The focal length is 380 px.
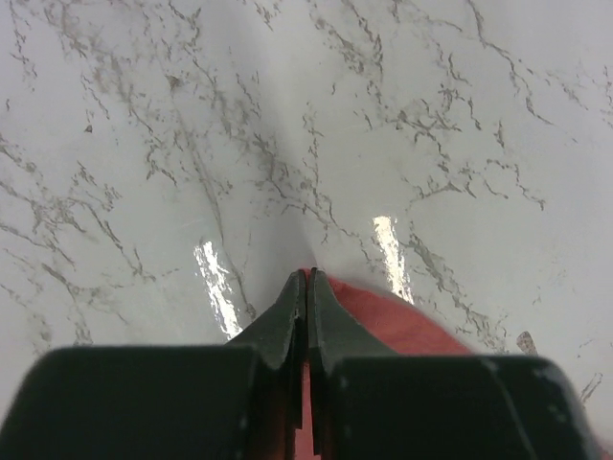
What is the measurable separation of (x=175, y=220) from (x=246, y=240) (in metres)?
0.029

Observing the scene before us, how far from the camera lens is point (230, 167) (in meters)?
0.144

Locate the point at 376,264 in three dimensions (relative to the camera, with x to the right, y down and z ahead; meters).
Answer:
(0.027, 0.014, 0.154)

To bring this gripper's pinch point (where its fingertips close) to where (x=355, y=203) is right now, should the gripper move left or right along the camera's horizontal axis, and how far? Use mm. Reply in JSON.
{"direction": "right", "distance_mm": 19}

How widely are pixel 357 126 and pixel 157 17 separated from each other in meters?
0.082

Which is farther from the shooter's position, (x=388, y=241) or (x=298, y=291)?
(x=388, y=241)

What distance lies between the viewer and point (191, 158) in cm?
14.3

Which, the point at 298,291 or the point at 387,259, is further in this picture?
the point at 387,259

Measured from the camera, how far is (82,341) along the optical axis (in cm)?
15.5

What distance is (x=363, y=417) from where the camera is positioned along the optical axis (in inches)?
1.19

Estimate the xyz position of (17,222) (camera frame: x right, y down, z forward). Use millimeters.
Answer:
(-115, -3, 145)

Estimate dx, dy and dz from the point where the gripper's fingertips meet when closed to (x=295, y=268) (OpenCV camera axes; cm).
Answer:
(-0.5, -0.3, 0.4)

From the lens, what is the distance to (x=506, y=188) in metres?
0.150

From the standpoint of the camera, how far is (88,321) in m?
0.153

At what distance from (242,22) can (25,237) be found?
4.63 inches

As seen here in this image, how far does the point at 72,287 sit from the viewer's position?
15.0cm

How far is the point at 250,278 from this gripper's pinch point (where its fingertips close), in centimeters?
2.4

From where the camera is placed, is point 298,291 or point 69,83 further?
point 69,83

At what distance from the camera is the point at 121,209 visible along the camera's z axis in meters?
0.145

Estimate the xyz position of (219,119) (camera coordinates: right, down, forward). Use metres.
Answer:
(-0.035, -0.042, 0.141)

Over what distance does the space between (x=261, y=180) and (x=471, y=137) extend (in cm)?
8.4

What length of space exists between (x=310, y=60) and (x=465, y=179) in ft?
0.248

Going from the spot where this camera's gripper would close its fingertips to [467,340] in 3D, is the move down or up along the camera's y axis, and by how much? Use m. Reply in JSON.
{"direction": "down", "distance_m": 0.029}

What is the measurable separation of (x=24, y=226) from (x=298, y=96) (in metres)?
0.118

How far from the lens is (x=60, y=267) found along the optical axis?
149 millimetres
